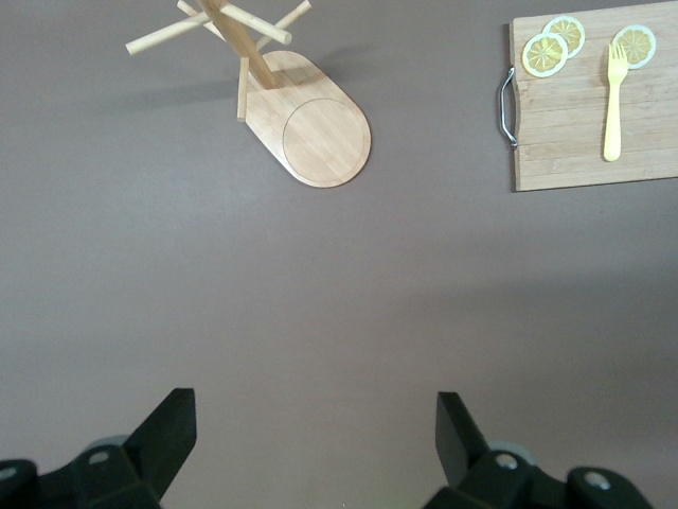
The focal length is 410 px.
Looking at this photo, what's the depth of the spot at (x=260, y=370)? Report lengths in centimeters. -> Approx. 65.5 centimeters
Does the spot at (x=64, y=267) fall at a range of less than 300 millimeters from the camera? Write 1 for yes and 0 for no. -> 0
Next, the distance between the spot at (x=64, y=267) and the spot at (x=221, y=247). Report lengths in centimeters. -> Approx. 25.4 centimeters
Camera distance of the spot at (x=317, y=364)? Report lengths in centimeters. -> Approx. 65.1 centimeters
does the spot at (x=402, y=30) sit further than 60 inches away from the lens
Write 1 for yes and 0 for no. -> 0
